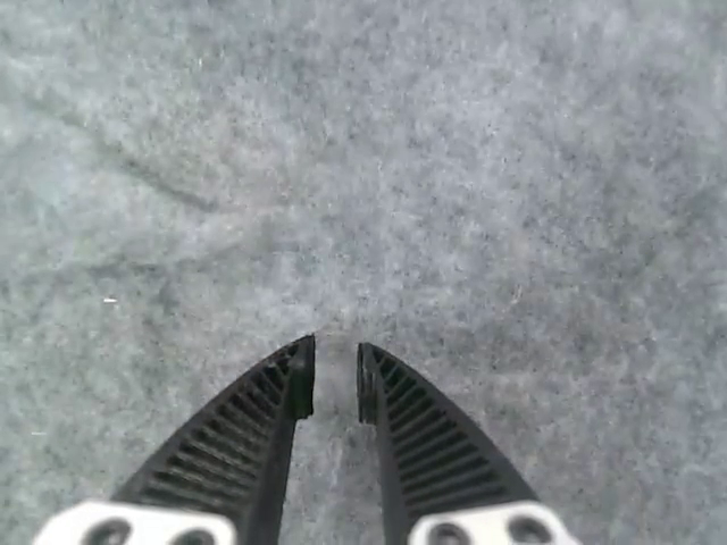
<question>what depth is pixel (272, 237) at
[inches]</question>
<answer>I'd say 5.5 in.</answer>
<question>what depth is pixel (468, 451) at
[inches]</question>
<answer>I'd say 3.7 in.</answer>
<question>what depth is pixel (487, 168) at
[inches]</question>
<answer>I'd say 5.7 in.</answer>
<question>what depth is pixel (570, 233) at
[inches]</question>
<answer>I'd say 5.6 in.</answer>
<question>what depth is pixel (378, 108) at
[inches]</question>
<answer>I'd say 5.7 in.</answer>
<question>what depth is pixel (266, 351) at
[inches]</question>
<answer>I'd say 5.3 in.</answer>
